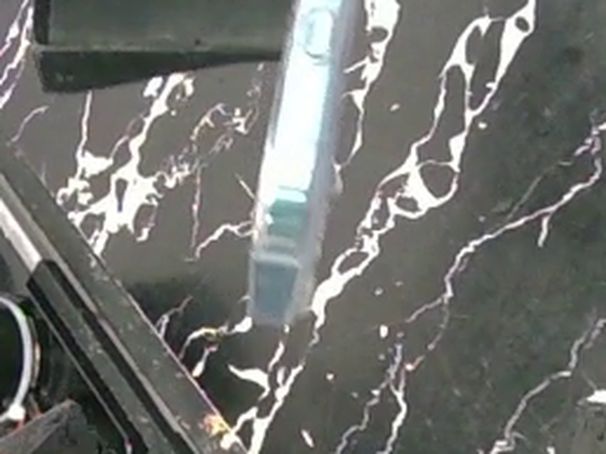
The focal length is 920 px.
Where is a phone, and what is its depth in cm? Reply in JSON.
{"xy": [297, 184], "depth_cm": 14.5}
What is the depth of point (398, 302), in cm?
34.7
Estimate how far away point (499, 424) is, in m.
0.319
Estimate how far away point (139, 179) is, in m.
0.437
